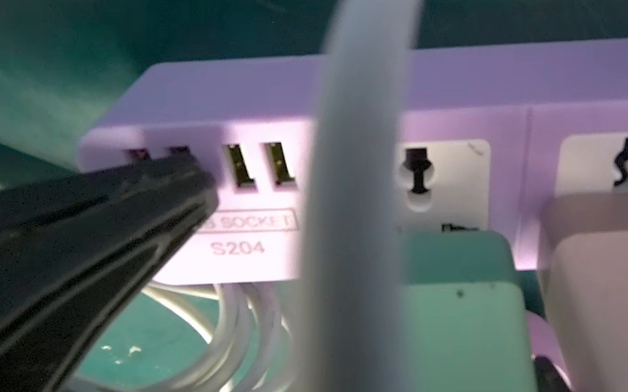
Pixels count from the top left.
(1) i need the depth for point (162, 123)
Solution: 4.0 inches
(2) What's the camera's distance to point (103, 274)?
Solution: 3.7 inches
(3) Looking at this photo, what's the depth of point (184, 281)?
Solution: 5.1 inches
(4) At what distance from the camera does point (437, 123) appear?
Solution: 3.4 inches
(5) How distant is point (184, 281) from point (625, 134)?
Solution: 4.4 inches
